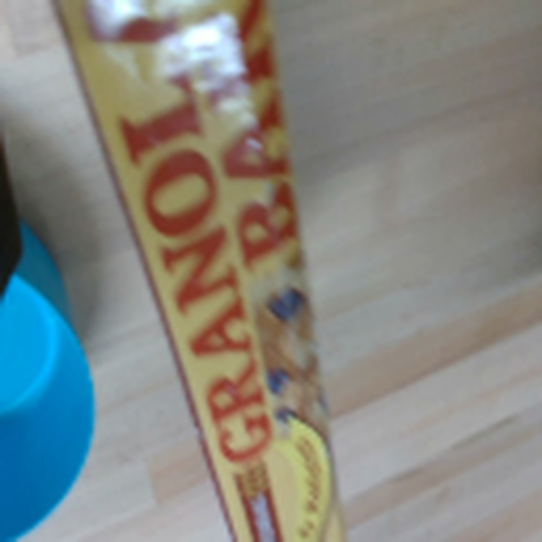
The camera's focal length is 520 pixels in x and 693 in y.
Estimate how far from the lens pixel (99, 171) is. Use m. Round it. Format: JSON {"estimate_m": 0.22}
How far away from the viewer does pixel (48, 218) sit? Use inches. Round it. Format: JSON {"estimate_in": 9}
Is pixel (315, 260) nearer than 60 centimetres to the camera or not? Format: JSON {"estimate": true}
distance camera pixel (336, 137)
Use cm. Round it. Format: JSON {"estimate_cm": 26}
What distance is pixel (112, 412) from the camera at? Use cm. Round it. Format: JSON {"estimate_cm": 28}
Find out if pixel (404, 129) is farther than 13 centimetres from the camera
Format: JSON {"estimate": true}
